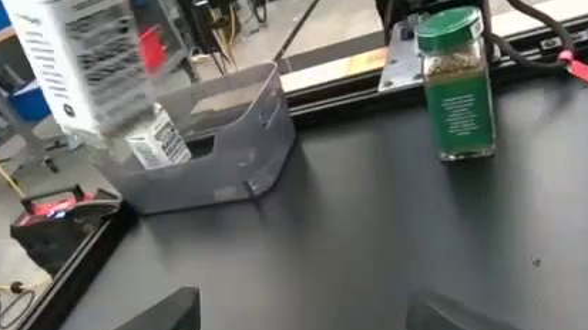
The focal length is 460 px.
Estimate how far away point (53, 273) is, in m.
2.132
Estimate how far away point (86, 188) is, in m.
3.099
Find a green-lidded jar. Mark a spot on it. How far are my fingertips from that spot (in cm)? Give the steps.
Where the fingertips would meet: pixel (306, 305), depth ~ 11.0 cm
Green-lidded jar: pixel (450, 30), depth ~ 30.9 cm
Ahead = object depth - fingertip depth = 30.9 - 11.0 = 19.9 cm
Right of the fingertips ~ 11.6 cm
Down from the fingertips ~ -15.0 cm
Total distance = sqrt(ahead**2 + right**2 + down**2) = sqrt(19.9**2 + 11.6**2 + (-15.0)**2) = 27.5 cm
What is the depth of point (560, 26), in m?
0.409
